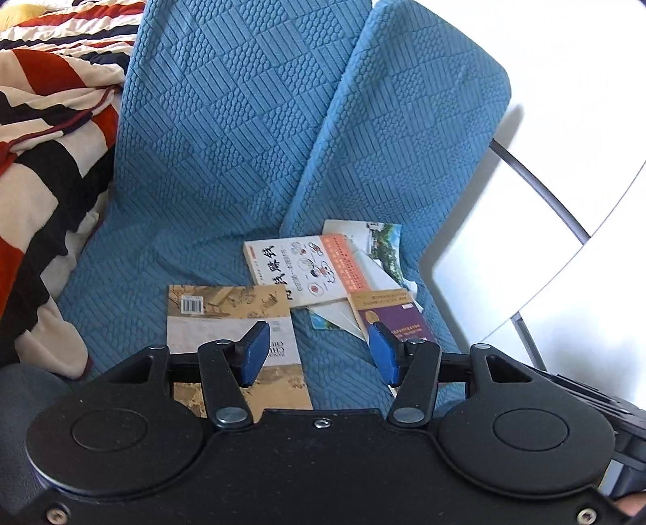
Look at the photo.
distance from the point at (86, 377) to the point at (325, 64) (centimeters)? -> 57.3cm
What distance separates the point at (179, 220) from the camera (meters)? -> 0.534m
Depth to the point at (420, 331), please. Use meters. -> 0.558m
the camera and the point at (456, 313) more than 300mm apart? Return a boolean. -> true
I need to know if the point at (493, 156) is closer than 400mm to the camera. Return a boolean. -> false
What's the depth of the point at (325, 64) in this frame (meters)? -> 0.423m
